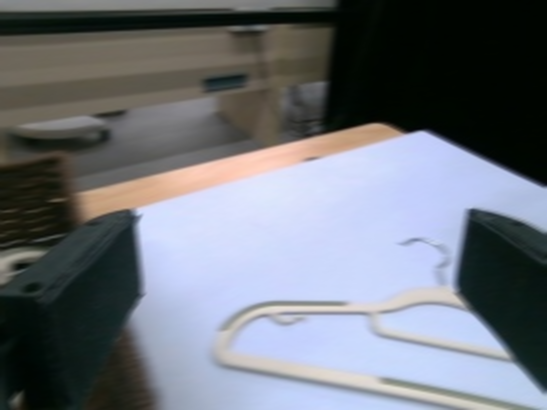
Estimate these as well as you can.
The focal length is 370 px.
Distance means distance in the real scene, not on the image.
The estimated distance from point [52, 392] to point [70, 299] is 0.6 inches.
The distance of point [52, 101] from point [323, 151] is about 42.7 inches.
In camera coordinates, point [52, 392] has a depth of 2.3 inches.
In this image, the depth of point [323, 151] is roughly 26.0 inches.
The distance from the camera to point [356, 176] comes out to 21.9 inches.
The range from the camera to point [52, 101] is 49.7 inches.
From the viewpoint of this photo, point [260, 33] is 61.8 inches away.
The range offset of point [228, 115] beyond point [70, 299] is 83.6 inches.
